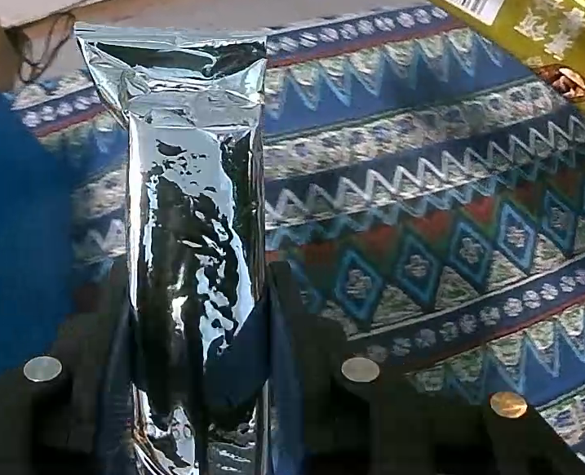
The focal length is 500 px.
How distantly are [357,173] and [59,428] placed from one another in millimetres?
255

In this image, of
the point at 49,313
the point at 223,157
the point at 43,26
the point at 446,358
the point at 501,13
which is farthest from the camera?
the point at 43,26

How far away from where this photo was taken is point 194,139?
10.0 centimetres

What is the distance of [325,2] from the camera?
0.835 m

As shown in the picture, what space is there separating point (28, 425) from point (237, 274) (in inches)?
2.05

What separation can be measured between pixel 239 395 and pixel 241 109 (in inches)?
2.50

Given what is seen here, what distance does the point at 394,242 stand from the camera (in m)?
0.291

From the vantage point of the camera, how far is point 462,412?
8.2cm

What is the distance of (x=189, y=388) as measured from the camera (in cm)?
10.2

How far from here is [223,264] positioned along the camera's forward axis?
4.03 inches

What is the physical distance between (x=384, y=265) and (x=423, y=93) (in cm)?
12.2

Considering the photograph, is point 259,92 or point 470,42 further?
point 470,42

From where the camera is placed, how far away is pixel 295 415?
0.083 metres

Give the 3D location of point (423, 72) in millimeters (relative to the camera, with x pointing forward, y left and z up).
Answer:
(324, -94, 109)

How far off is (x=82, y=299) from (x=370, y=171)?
0.616 feet

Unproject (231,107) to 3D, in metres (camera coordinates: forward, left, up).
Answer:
(0.110, 0.014, 0.029)

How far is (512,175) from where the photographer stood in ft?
1.008

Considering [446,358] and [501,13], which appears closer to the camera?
[501,13]

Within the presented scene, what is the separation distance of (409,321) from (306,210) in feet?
0.290

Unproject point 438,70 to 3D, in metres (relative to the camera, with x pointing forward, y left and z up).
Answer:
(0.325, -0.105, 0.110)

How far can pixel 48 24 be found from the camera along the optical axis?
825mm

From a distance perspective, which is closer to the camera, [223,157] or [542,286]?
[223,157]

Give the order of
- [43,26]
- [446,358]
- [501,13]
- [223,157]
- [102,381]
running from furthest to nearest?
[43,26] > [446,358] > [501,13] > [223,157] > [102,381]
